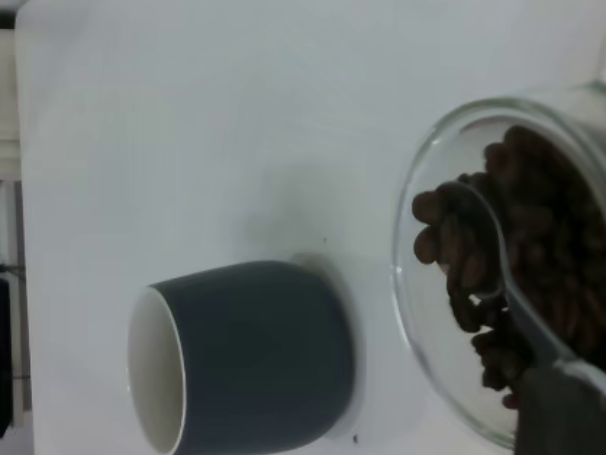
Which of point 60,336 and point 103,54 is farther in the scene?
point 60,336

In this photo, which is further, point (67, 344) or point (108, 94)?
point (67, 344)

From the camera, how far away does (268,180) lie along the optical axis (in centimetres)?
49.0

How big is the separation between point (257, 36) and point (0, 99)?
0.622m

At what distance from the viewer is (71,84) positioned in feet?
2.686

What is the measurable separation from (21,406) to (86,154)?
2.587 ft

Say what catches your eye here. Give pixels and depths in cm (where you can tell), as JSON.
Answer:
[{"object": "coffee beans", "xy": [550, 270], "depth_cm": 22.1}, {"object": "spoon", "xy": [537, 332]}]

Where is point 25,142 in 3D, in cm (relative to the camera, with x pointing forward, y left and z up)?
(99.8, 31.8, 9.7)

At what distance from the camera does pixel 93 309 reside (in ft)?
2.624

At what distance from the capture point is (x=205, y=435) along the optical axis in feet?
1.265

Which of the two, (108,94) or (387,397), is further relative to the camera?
(108,94)

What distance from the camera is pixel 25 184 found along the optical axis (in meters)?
1.009

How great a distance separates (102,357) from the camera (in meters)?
0.786

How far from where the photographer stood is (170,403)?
43.5 centimetres

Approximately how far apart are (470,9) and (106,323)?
51.5cm

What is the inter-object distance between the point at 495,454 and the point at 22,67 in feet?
2.604

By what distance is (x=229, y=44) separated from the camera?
1.713ft

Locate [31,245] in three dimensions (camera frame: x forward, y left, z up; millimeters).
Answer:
(998, 310, -21)
